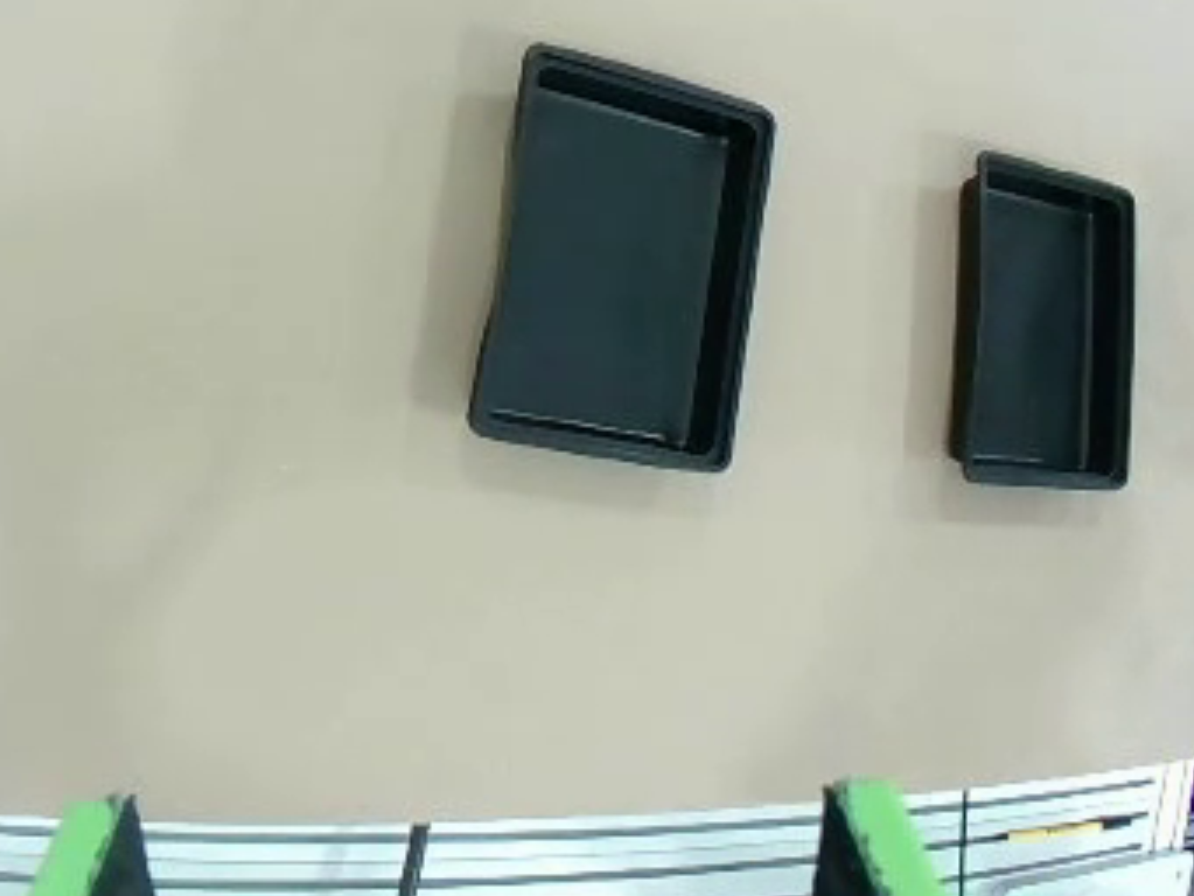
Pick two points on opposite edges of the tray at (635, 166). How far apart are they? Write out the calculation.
Real size ≈ 12.6 cm
Edges: (506, 241), (752, 280)
Size in the image = sqrt((752 - 506)^2 + (280 - 241)^2) = 249 px
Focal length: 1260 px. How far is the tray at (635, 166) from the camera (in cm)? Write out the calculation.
Depth = focal length * real size / size in the image = 1260 * 12.6 / 249 = 63.8 cm
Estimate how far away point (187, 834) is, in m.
0.687
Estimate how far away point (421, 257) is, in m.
0.594
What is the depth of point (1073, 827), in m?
0.926
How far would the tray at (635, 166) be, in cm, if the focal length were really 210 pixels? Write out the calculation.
Depth = focal length * real size / size in the image = 210 * 12.6 / 249 = 10.6 cm
